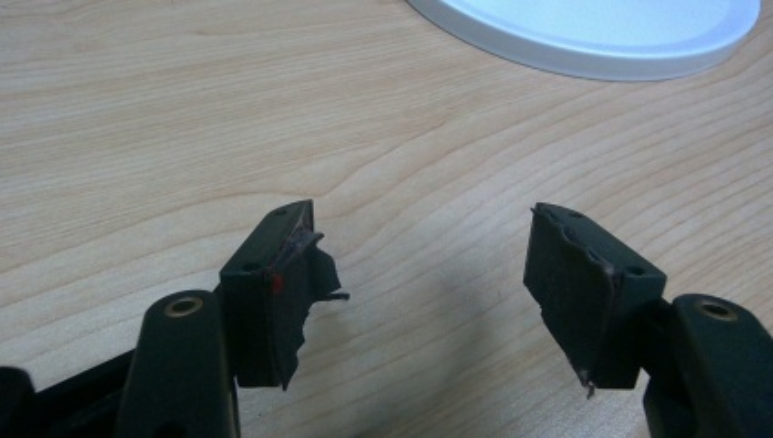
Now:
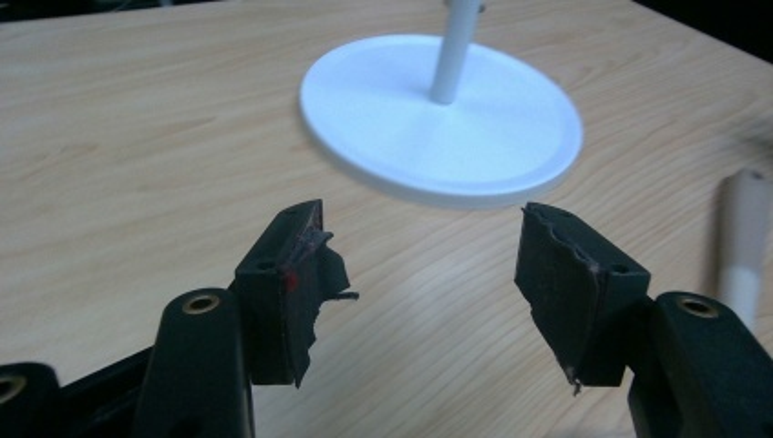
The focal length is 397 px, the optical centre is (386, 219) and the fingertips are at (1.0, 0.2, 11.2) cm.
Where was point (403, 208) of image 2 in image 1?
[522, 74]
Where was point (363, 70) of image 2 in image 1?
out of view
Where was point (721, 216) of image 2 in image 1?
out of view
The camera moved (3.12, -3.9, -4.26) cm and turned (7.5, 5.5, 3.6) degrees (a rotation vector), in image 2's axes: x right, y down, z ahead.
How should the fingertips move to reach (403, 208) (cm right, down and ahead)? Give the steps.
Match in image 1: (522, 74)
Lens distortion: small
Corrected for the turn = (522, 74) rotated by (-7.5, -5.5, -3.6) degrees = (469, 127)
Parallax in y = 127 - 208 = -81 px
Pixels from centre = 127 - 219 = -92 px
Depth = (focal length * move down - pixels from centre * move ahead) / parallax = (397 * (-3.9) - (-92) * (-4.26)) / (-81) = (-1548.3 - 391.92) / (-81) = -1940.22 / (-81) = 24.0 cm
Right of the camera = (x - centre x) * depth / focal length = (403 - 386) * 24.0 / 397 = 1.0 cm
Down from the camera = (y - centre y) * depth / focal length = (208 - 219) * 24.0 / 397 = -0.7 cm
Offset = (right, down, depth) - fingertips = (1.0, -0.7, 24.0) - (1.0, 0.2, 11.2) = (0.0, -0.9, 12.8) cm
If I closed now, would that point be between the fingertips? no
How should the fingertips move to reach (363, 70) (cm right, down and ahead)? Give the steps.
Match in image 1: out of view, so can't triangulate
Depth by eye ≈ 31.8 cm
Right of the camera = (x - centre x) * depth / focal length = (363 - 386) * 31.8 / 397 = -1.8 cm
Down from the camera = (y - centre y) * depth / focal length = (70 - 219) * 31.8 / 397 = -11.9 cm
Offset = (right, down, depth) - fingertips = (-1.8, -11.9, 31.8) - (1.0, 0.2, 11.2) = (-2.8, -12.1, 20.6) cm
If I closed now, would that point be between the fingertips? no
